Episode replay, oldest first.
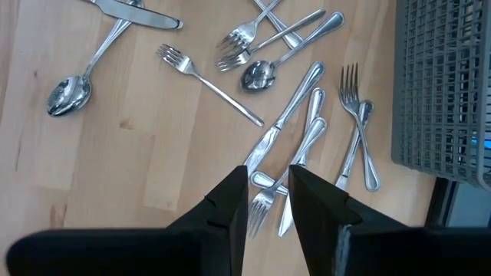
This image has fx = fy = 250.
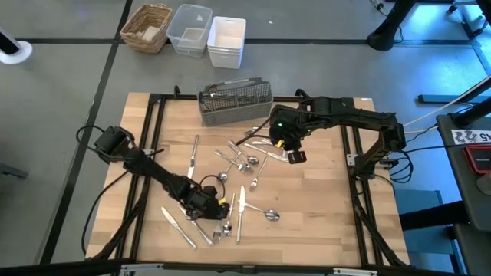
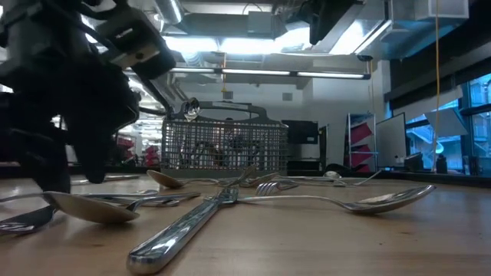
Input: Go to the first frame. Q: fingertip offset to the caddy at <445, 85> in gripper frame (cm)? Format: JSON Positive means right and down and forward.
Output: {"right_cm": 22, "down_cm": -1, "forward_cm": 19}
